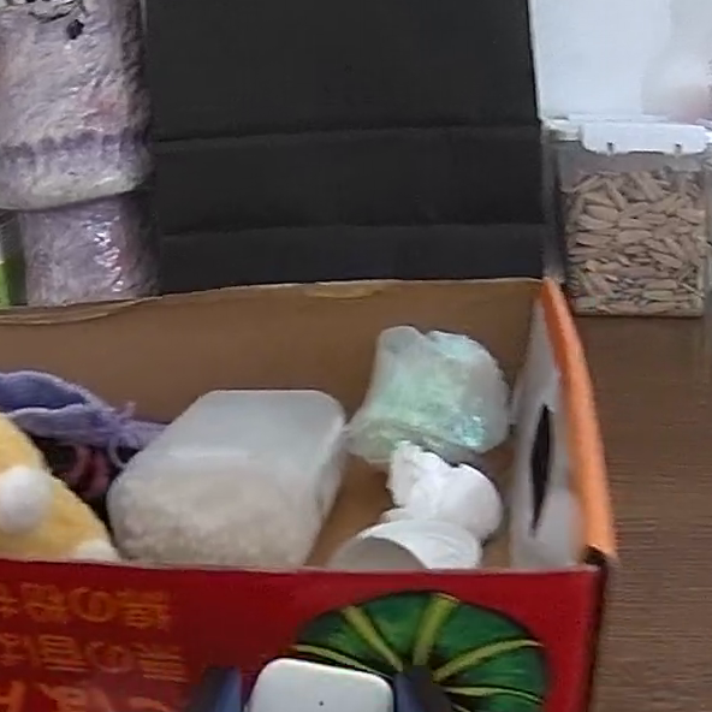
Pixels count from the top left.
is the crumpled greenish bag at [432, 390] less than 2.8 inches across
Yes.
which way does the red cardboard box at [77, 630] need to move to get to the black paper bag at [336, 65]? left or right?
Right.
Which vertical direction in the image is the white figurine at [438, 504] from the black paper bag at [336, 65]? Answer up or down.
Down.
